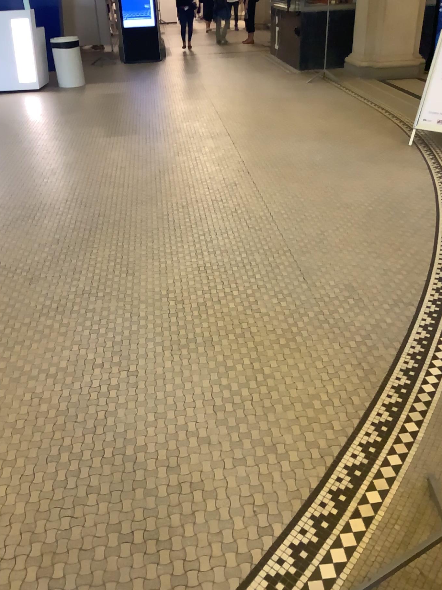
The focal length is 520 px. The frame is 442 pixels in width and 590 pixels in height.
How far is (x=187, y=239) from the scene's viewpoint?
344cm

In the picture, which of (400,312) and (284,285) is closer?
(400,312)

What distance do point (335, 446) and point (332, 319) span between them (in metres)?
0.83

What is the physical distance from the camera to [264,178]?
14.4 ft

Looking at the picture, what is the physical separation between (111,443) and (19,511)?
380 mm

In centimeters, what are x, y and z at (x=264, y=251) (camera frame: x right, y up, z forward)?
(28, 27, 325)

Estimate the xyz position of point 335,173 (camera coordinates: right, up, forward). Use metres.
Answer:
(0.99, 1.05, 4.43)

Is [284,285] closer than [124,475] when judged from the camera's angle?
No

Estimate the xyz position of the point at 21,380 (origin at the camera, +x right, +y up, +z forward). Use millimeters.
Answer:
(-879, -376, 2278)

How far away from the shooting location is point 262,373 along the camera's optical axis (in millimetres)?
2269

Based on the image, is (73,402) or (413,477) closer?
(413,477)

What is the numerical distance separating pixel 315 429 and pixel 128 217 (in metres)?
2.34

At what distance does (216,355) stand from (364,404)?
0.69 m

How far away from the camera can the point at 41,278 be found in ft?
10.0

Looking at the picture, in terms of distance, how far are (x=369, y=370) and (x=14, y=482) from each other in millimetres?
1477

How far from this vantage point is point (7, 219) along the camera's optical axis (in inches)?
150

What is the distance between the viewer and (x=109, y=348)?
2446 millimetres

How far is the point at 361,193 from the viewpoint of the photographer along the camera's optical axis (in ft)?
13.2

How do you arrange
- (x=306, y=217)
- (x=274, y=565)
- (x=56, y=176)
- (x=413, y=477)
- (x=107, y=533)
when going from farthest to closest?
(x=56, y=176), (x=306, y=217), (x=413, y=477), (x=107, y=533), (x=274, y=565)

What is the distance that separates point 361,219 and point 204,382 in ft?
6.42

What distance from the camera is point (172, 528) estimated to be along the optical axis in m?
1.65

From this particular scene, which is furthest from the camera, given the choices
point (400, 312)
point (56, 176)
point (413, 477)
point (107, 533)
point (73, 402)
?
point (56, 176)

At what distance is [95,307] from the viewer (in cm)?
276
